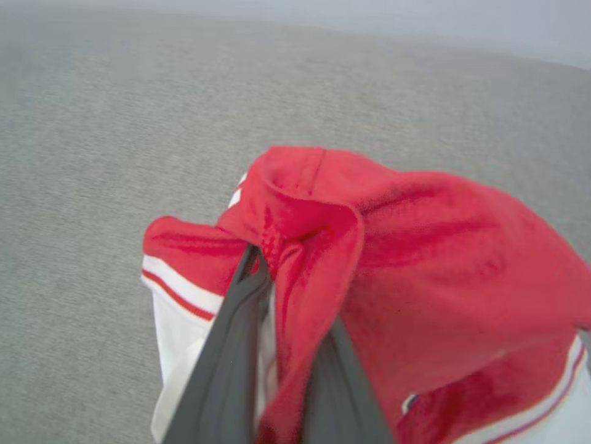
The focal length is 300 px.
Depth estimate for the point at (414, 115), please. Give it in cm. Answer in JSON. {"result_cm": 25.2}
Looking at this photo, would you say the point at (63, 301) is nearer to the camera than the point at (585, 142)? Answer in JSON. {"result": true}
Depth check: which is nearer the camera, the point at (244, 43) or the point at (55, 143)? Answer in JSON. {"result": "point at (55, 143)"}
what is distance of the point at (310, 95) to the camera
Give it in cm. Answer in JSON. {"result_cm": 25.8}
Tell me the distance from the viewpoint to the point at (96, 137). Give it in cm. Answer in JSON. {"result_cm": 23.0}
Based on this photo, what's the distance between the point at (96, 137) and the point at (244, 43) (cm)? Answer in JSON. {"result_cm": 16.8}
